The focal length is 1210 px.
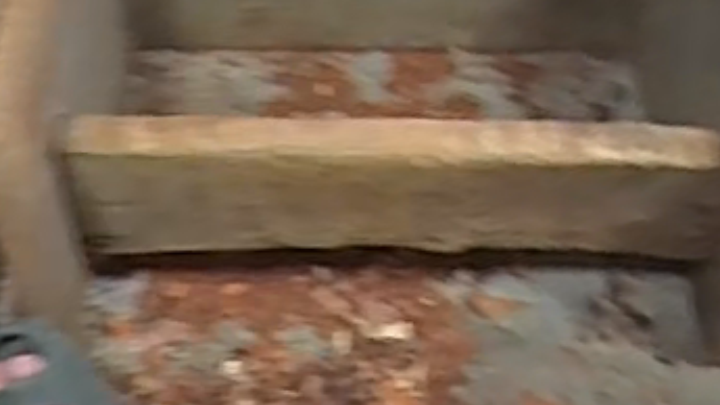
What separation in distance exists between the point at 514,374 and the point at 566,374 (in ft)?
0.104

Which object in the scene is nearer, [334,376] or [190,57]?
[334,376]

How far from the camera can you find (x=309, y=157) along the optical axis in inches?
25.30

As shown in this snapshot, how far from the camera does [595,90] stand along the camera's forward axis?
0.920m

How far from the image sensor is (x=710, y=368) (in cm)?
77.3

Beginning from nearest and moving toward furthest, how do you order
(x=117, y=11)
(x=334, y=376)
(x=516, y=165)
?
(x=516, y=165)
(x=334, y=376)
(x=117, y=11)

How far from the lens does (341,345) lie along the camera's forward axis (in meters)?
0.759

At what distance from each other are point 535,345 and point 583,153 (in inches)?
6.51

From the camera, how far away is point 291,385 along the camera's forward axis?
0.737 meters

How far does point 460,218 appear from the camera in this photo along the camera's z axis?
2.302ft

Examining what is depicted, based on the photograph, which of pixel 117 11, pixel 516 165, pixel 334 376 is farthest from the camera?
pixel 117 11

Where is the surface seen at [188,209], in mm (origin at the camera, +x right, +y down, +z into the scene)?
(-95, 4, 667)

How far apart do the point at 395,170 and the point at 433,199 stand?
0.042 metres

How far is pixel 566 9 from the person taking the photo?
895mm

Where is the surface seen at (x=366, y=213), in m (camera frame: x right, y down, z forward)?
(0.003, 0.006, 0.689)

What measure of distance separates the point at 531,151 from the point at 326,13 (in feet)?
0.954

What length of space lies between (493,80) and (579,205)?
236 mm

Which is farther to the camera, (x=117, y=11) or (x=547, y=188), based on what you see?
(x=117, y=11)

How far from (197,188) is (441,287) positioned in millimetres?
210

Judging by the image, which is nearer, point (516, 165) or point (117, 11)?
point (516, 165)

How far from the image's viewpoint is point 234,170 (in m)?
0.647

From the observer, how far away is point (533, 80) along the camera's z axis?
92.5 cm

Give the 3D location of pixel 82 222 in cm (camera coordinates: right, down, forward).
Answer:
(-15.9, 1.1, 68.9)
